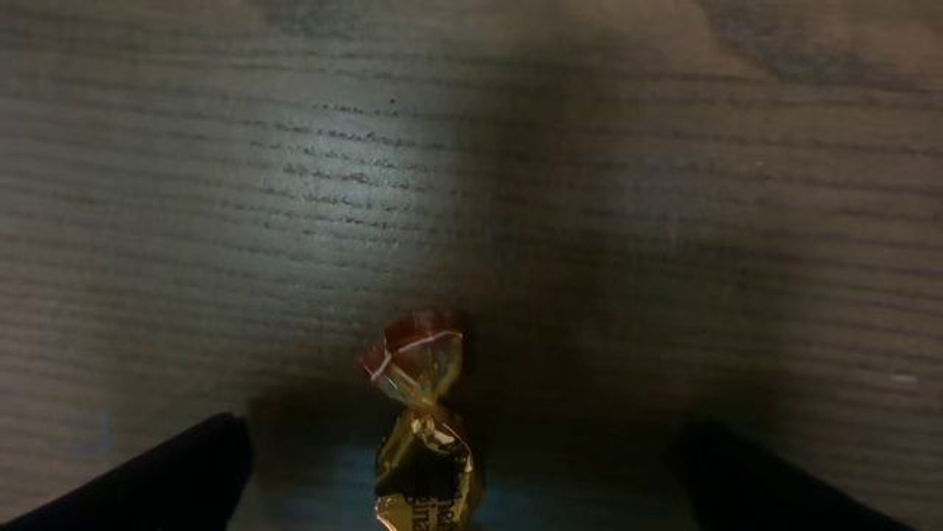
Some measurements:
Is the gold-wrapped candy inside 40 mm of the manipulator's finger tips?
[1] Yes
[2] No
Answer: 1
